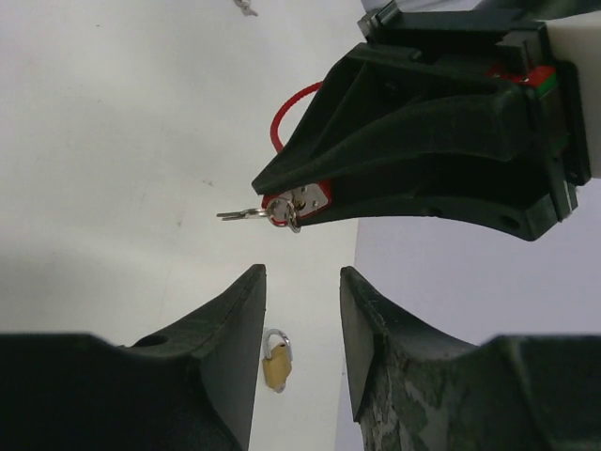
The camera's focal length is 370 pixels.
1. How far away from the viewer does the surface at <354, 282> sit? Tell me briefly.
Somewhere near 0.121 meters.
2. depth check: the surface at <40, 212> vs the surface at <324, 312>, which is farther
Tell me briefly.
I'd go with the surface at <324, 312>.
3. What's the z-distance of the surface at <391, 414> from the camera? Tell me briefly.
It's 0.062 meters away.
